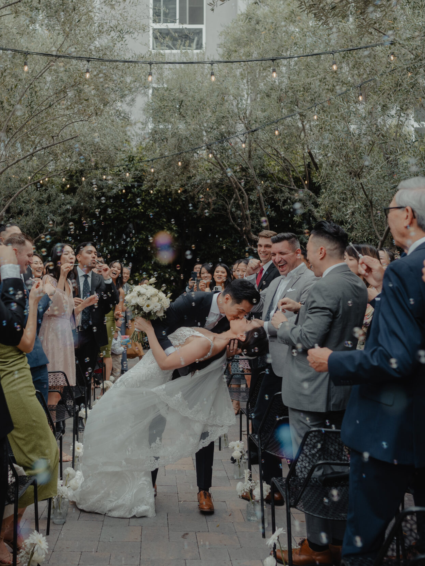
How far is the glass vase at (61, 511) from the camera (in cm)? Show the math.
Endpoints: (61, 494), (58, 524)
True span ~ 23.4 cm
Span in pixels = sqrt((61 - 58)**2 + (524 - 494)**2) = 30 px
Focal length ~ 580 px
Depth = focal length * true span / span in pixels = 580 * 23.4 / 30 = 452.4 cm
